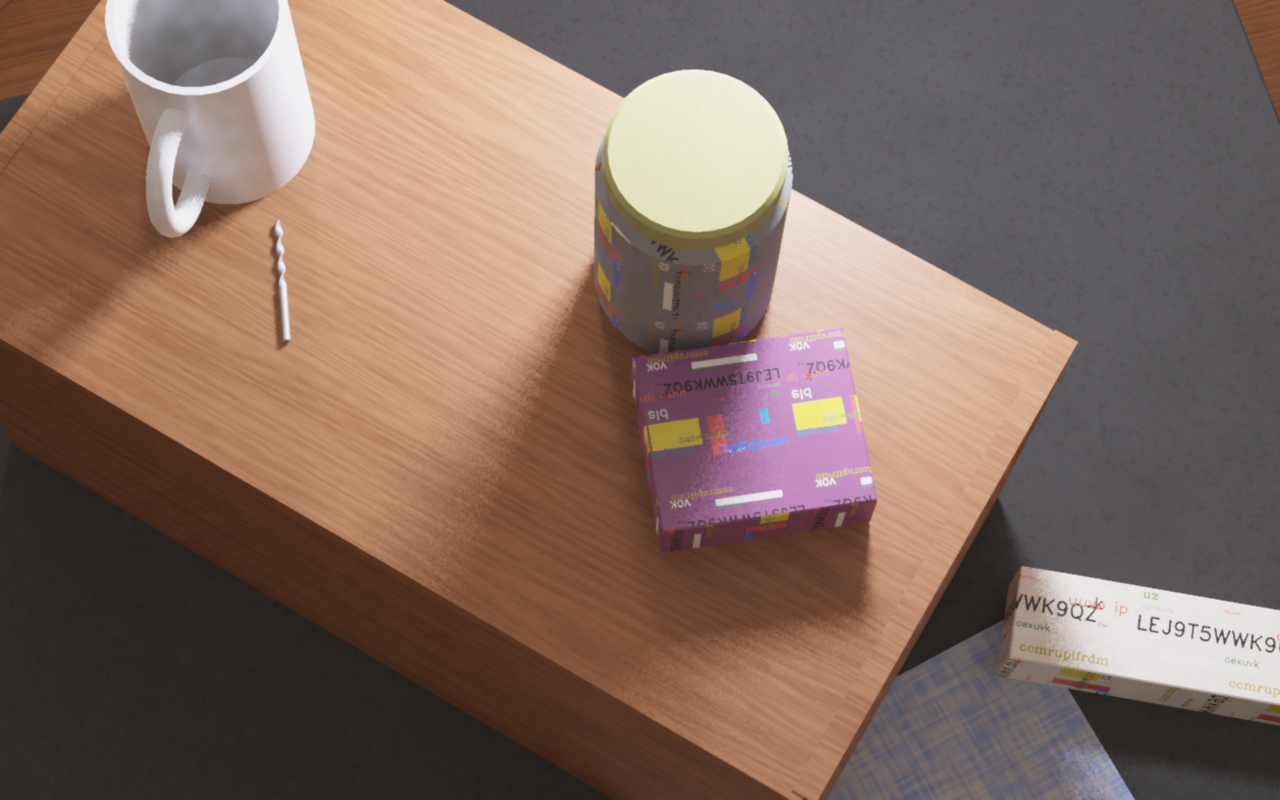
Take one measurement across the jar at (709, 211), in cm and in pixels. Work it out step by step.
Physical size ≈ 7.3 cm
Edge pixels: (594, 211), (787, 211)
Apparent size = 787 - 594 = 193 px
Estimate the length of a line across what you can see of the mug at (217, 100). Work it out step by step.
Physical size ≈ 6.8 cm
Edge pixels: (139, 119), (305, 80)
Apparent size = √((305 - 139)² + (119 - 80)²) = 171 px
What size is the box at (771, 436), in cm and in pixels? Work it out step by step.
Physical size ≈ 8.7 cm
Edge pixels: (644, 455), (861, 423)
Apparent size = √((861 - 644)² + (455 - 423)²) = 219 px
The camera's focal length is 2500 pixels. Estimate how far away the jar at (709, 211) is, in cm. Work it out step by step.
Depth = focal length × physical size / apparent size = 2500 × 7.3 / 193 = 94.6 cm
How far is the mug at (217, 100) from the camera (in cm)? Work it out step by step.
Depth = focal length × physical size / apparent size = 2500 × 6.8 / 171 = 99.4 cm
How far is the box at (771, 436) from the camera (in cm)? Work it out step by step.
Depth = focal length × physical size / apparent size = 2500 × 8.7 / 219 = 99.3 cm
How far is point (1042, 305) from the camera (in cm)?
127.5
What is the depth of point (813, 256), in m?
1.048
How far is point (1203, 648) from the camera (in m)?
1.176
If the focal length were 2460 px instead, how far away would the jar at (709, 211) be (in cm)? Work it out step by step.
Depth = focal length × physical size / apparent size = 2460 × 7.3 / 193 = 93.0 cm
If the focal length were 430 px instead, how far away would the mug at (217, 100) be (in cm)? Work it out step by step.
Depth = focal length × physical size / apparent size = 430 × 6.8 / 171 = 17.1 cm
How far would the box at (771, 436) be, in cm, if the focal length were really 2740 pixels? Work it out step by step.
Depth = focal length × physical size / apparent size = 2740 × 8.7 / 219 = 108.8 cm
